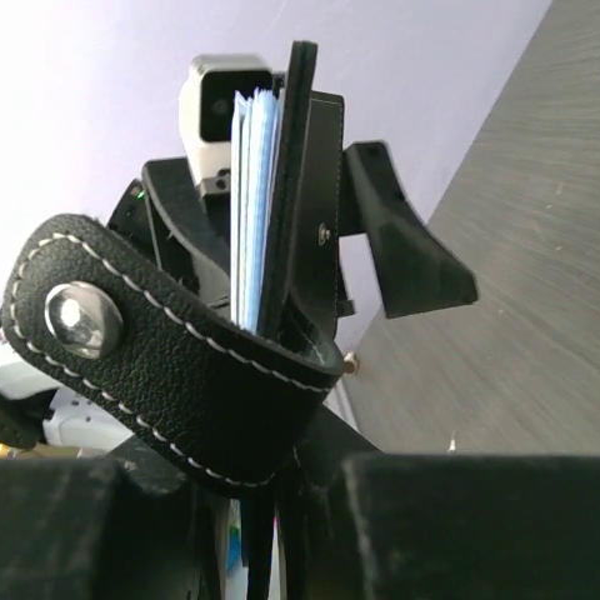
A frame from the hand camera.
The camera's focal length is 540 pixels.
Query: Between saying the metal snap stud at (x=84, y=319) is on the photo's right and saying it is on the photo's left, which is accurate, the second or the first?
Result: the second
Query: Turning the image 90 degrees counterclockwise, in which half would the metal snap stud land, bottom or top?
Result: bottom
